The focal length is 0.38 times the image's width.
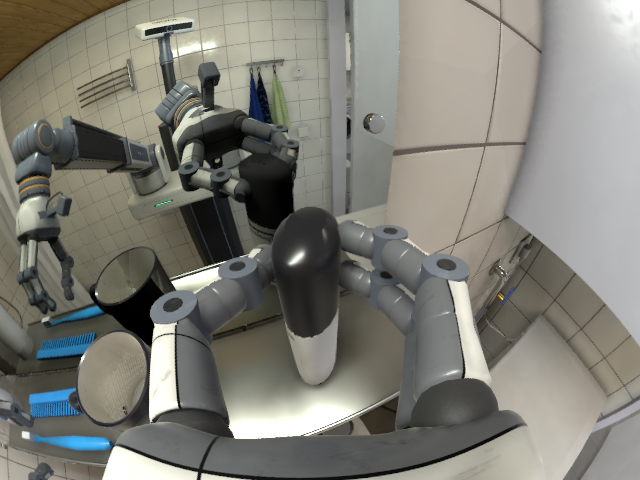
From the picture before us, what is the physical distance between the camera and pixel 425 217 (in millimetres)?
246

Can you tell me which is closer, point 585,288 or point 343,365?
point 343,365

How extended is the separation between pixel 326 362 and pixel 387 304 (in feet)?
0.285

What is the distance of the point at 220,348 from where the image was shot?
0.215 m

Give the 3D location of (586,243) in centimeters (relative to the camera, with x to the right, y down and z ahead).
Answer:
(38.0, 0.5, 19.6)

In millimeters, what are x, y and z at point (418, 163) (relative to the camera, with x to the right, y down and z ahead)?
(87, -68, 196)

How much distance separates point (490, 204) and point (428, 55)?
25.5cm

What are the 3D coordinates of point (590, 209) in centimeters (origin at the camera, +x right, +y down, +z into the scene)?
(37.0, -4.2, 18.2)

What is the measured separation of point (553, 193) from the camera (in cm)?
23.7

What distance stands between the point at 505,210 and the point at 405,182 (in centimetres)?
27.7

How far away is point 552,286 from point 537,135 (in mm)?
611

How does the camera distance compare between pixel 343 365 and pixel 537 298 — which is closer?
pixel 343 365

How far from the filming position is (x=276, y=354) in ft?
0.697

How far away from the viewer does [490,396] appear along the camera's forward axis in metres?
0.031

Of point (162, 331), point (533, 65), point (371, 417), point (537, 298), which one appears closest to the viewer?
point (162, 331)

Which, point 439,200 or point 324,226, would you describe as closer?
point 324,226

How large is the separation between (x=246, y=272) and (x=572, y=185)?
0.408m

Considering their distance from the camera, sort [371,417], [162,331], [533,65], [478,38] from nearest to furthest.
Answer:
[162,331]
[478,38]
[533,65]
[371,417]

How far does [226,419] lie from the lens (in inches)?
1.91

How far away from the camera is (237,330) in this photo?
9.13 inches

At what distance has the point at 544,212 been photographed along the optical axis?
10.26 inches

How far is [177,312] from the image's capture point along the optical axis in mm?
73

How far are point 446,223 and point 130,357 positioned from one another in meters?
0.371
